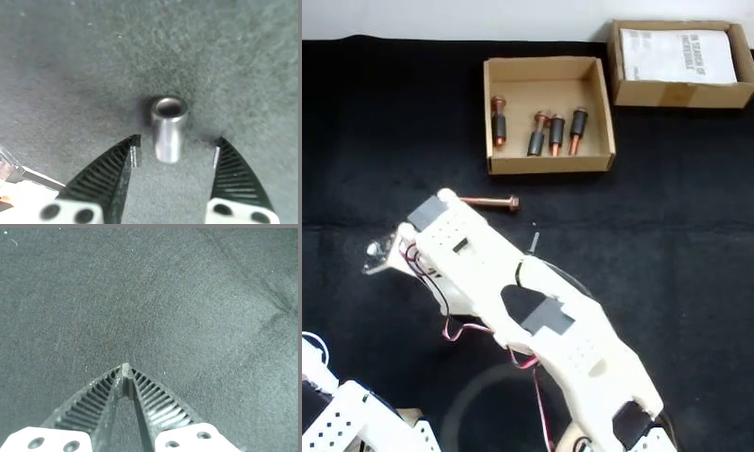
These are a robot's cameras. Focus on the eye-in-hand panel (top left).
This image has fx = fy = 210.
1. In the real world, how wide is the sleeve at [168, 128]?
1.8cm, roughly.
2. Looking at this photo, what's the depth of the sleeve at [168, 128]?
It's 11.4cm away.
